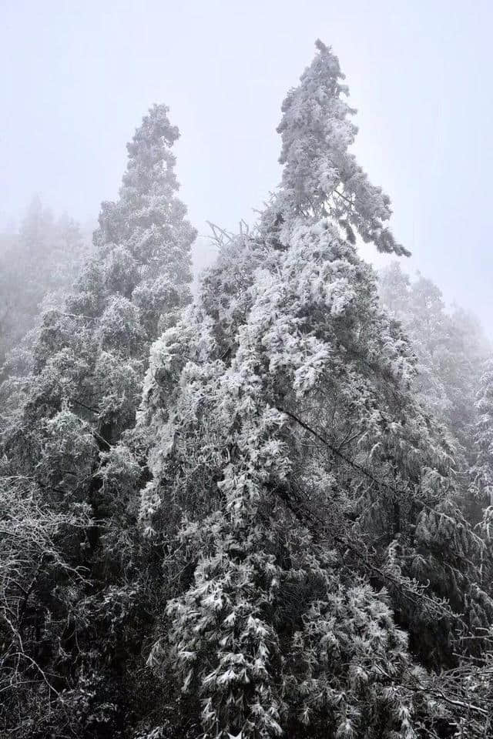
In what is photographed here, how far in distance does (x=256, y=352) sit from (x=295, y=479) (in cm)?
223

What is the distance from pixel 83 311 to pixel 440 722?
13.2 metres

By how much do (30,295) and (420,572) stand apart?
99.1ft

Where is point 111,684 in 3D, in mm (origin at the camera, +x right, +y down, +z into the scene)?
(-2523, 5886, 7430)

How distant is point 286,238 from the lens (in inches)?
340

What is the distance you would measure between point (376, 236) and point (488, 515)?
796 centimetres

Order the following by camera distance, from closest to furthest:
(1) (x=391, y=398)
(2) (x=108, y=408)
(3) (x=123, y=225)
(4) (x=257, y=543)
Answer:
(4) (x=257, y=543)
(1) (x=391, y=398)
(2) (x=108, y=408)
(3) (x=123, y=225)

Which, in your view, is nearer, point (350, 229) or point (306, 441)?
point (306, 441)

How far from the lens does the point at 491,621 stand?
7.42 m

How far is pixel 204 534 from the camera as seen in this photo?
19.7 ft

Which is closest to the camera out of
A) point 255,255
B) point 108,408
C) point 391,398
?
point 391,398

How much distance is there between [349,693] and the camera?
16.0 ft

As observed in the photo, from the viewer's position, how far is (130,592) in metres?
8.00

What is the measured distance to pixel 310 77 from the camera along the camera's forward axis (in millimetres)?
10141

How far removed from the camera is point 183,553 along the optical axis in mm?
7445

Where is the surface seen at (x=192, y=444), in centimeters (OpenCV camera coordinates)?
(-88, 122, 646)

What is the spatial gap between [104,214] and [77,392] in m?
9.66

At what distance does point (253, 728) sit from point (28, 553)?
3.55m

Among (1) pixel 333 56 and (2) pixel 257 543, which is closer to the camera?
(2) pixel 257 543

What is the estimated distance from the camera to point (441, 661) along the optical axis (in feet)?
22.7

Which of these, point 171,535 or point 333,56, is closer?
point 171,535

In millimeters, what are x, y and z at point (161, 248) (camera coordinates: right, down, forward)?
(-3372, -4806, 15773)

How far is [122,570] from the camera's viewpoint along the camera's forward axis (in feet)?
28.8
